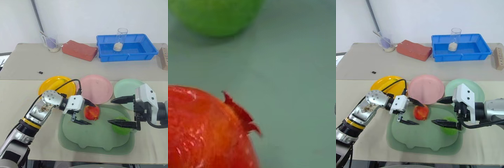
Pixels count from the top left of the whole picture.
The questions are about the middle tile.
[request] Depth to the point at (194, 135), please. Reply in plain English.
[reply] Roughly 4.1 inches from the viewpoint.
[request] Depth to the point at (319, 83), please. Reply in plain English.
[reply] Roughly 7.1 inches from the viewpoint.
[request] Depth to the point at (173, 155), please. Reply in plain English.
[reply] Roughly 3.9 inches from the viewpoint.
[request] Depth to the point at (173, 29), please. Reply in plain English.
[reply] Roughly 8.1 inches from the viewpoint.
